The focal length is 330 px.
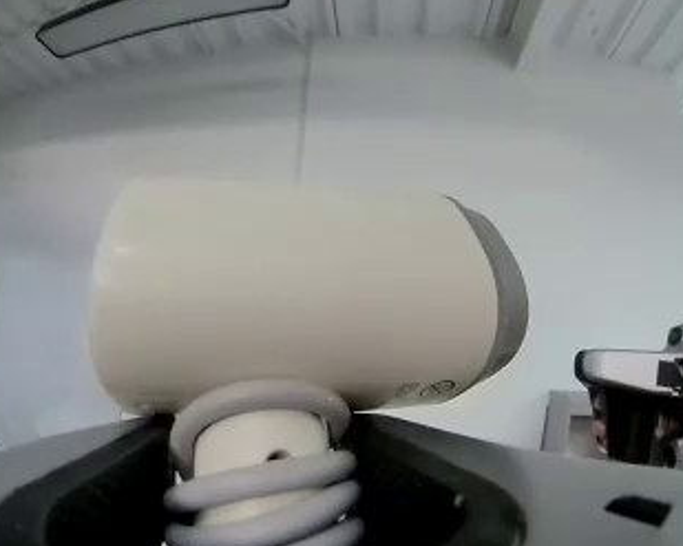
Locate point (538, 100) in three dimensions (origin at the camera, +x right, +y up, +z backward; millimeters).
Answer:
(923, 746, -1364)

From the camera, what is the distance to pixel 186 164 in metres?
1.426

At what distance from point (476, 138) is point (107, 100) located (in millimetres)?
2093

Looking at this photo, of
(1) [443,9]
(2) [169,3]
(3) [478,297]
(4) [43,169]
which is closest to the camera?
(3) [478,297]

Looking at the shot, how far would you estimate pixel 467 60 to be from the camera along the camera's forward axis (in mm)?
1429

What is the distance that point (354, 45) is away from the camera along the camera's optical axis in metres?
1.492

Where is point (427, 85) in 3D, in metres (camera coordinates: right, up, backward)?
(0.424, 0.838, -1.414)

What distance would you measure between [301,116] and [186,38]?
0.883 metres

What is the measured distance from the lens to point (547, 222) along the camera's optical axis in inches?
49.52

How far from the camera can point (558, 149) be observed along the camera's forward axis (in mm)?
1314

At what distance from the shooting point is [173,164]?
1433mm

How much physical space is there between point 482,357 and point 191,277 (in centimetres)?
7.9

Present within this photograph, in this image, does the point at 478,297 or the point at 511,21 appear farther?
the point at 511,21

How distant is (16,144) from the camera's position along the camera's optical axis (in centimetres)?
161.5

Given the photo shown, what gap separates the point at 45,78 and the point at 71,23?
1.246 meters

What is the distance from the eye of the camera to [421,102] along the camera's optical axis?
1398mm

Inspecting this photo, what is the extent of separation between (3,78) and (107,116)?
1.225 metres

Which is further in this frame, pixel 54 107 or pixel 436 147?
pixel 54 107

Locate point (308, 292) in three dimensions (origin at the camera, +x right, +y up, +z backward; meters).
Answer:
(-0.007, -0.004, -0.074)

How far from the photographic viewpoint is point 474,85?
55.15 inches

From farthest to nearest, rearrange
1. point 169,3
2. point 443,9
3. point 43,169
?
point 43,169 > point 443,9 > point 169,3

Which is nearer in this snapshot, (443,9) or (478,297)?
(478,297)

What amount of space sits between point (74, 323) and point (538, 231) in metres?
2.111
